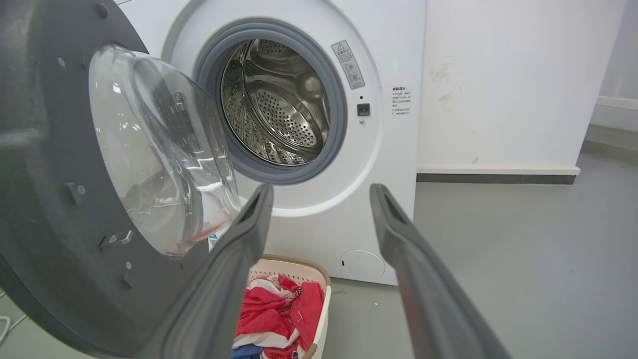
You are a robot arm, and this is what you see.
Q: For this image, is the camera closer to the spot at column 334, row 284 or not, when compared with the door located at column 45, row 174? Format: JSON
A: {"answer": false}
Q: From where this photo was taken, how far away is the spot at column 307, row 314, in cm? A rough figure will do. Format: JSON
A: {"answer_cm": 52}
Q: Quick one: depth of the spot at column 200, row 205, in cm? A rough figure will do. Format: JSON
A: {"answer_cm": 30}
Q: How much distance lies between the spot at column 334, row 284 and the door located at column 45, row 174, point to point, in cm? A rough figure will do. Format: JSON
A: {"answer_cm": 67}
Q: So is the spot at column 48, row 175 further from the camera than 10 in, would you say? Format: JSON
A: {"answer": false}
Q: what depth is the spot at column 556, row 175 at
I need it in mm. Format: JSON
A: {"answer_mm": 946}
